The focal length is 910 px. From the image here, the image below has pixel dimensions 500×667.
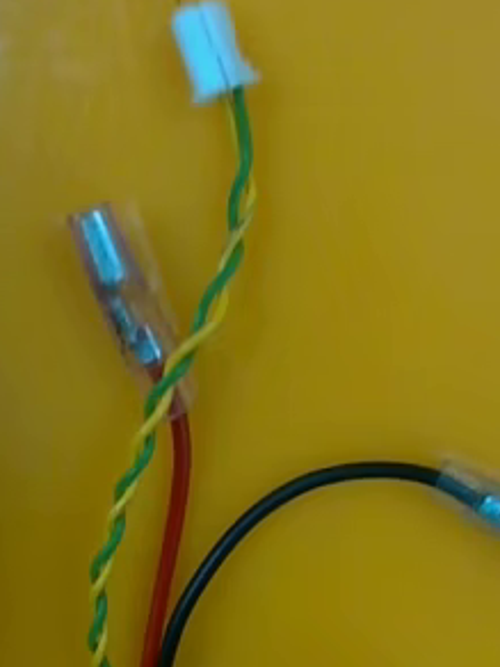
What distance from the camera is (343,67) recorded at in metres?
0.09

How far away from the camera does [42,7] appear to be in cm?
9.4

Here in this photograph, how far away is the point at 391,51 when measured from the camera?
93mm

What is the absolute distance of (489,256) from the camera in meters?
0.10

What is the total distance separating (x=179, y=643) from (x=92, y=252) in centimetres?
4.8

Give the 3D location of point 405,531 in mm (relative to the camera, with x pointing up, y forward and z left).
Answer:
(-23, 101, -18)

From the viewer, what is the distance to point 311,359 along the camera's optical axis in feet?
0.32

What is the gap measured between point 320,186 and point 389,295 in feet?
0.04

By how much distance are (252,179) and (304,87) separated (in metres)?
0.01

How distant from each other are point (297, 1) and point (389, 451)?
0.05 m

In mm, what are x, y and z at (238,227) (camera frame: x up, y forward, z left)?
(11, 95, 1)

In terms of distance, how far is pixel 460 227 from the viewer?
0.10 meters

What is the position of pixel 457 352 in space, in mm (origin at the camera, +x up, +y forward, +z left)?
(-2, 97, -22)

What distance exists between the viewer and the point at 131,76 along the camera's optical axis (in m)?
0.10

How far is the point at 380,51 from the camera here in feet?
0.30

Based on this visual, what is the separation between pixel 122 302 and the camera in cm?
9.4
